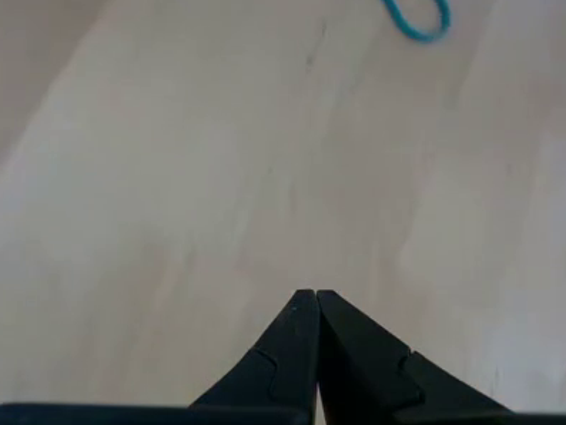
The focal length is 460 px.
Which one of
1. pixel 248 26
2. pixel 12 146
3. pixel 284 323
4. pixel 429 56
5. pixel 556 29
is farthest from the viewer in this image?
pixel 556 29

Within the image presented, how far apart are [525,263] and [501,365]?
0.150ft

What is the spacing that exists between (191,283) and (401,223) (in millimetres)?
86

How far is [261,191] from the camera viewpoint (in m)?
0.169

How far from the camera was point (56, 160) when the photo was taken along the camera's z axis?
14.7 centimetres

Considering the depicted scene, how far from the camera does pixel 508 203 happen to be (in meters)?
0.206

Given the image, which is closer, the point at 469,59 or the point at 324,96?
the point at 324,96

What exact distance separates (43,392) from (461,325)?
0.504 feet

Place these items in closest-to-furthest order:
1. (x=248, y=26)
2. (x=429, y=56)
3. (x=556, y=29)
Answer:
(x=248, y=26), (x=429, y=56), (x=556, y=29)

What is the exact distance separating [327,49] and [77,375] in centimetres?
15.1

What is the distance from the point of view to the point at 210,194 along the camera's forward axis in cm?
16.2

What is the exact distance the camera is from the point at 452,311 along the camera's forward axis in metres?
0.187

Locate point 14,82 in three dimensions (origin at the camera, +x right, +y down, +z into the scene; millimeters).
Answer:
(-88, -43, 147)

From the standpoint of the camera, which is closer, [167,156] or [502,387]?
[167,156]

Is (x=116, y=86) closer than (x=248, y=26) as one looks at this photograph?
Yes

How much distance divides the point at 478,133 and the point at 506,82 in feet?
0.107

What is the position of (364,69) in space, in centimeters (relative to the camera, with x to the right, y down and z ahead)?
(3.3, -5.9, 19.4)

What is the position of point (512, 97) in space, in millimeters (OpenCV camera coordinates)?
(105, -52, 219)

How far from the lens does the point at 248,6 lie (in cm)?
18.1

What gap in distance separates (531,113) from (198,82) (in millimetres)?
154

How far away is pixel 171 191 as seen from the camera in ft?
0.518

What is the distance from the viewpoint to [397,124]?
0.194m

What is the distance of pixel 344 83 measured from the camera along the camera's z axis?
0.622 ft
